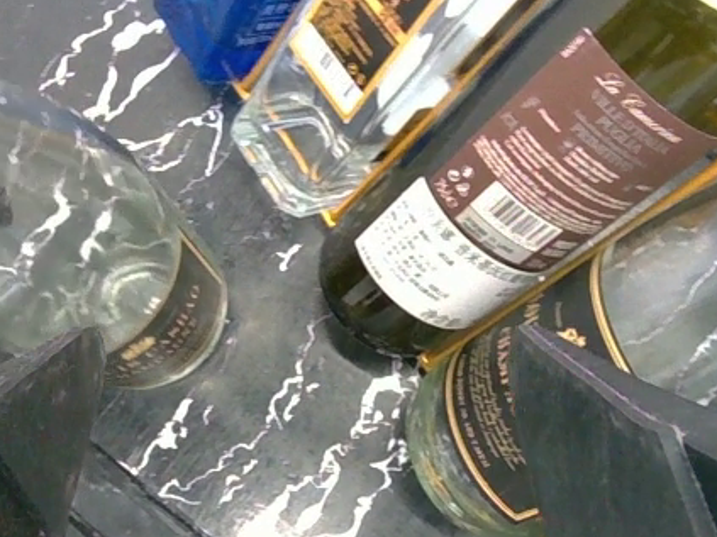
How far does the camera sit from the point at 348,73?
0.29 m

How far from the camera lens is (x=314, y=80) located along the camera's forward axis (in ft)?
0.99

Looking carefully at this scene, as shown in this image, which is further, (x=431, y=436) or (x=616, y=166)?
(x=431, y=436)

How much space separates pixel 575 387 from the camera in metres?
0.11

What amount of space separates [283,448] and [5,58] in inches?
10.70

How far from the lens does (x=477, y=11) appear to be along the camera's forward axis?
0.26 meters

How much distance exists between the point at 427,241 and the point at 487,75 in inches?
2.49

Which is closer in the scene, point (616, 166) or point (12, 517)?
point (12, 517)

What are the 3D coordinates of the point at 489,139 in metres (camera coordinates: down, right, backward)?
(-0.043, 0.043, -0.248)

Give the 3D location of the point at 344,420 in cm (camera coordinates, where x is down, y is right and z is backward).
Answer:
(7.3, -0.7, -35.7)

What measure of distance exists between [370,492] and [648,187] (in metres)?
0.19

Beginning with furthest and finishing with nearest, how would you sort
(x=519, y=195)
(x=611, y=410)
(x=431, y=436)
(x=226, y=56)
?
(x=226, y=56), (x=431, y=436), (x=519, y=195), (x=611, y=410)

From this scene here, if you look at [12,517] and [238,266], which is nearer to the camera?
[12,517]

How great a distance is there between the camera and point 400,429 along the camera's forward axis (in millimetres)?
355

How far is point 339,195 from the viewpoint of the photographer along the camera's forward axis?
339mm

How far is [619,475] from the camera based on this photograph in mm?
100

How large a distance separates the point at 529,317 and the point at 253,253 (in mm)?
161

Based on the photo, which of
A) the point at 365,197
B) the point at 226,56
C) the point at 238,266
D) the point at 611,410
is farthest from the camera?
the point at 238,266

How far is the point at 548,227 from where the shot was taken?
0.837ft

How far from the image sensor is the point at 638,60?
8.47 inches

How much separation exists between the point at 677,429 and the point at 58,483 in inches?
3.78

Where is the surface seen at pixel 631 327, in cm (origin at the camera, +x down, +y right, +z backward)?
(1.8, 8.3, -23.0)

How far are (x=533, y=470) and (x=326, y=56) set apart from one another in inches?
8.00
